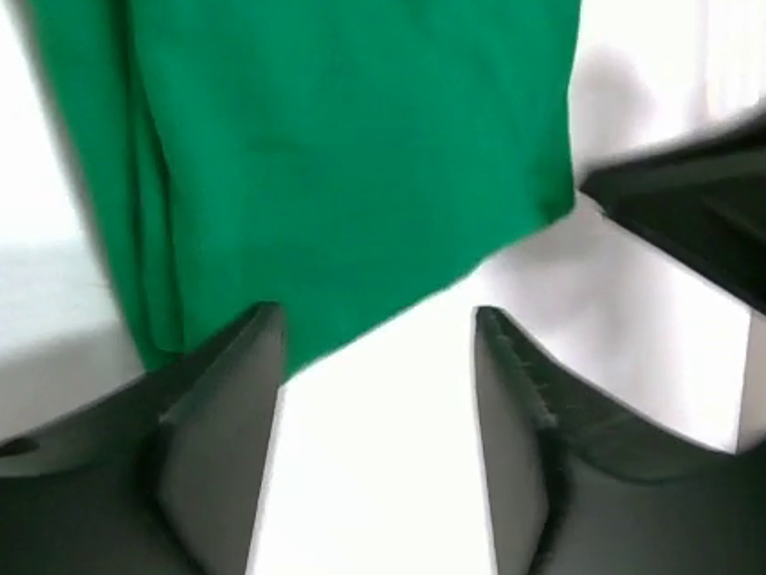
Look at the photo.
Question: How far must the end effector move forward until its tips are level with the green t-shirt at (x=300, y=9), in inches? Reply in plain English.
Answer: About 3.9 inches, forward only.

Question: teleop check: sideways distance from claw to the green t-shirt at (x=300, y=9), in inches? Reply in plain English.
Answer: Just about 1.0 inches to the left.

